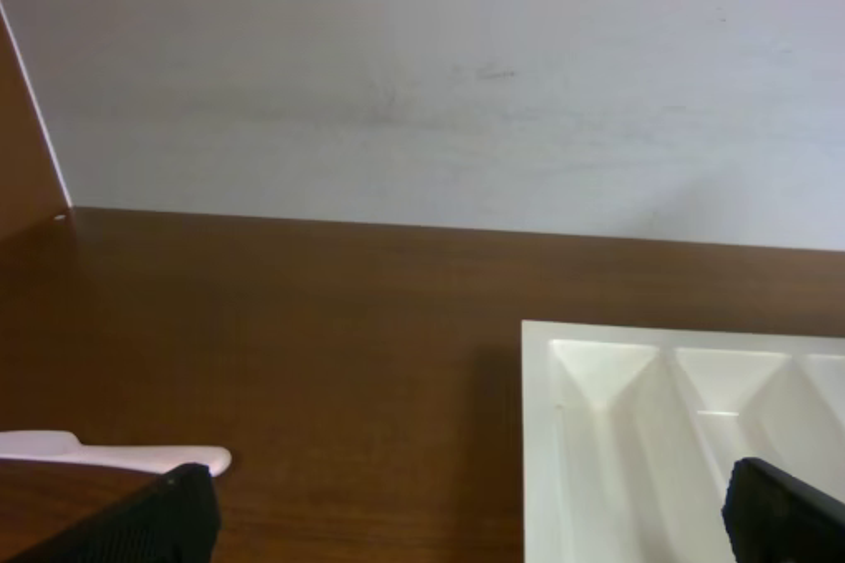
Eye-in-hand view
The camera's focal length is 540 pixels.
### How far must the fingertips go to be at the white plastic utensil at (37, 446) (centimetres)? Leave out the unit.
35.1

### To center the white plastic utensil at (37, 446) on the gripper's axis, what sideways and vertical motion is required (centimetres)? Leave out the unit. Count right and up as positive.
(-26.4, -14.8)

